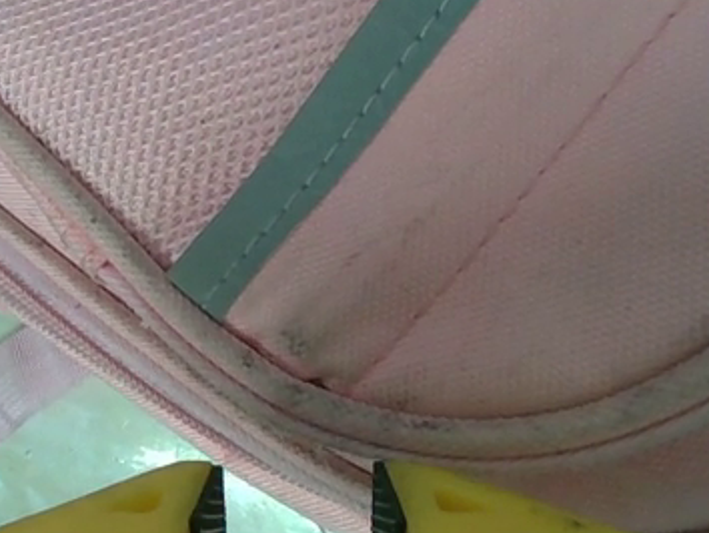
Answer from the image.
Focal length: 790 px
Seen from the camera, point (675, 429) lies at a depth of 10 cm.
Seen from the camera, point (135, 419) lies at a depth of 23 cm.
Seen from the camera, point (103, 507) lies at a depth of 8 cm.
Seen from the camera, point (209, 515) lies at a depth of 8 cm.
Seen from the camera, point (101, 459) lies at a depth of 24 cm.
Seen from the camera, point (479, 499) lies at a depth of 8 cm.
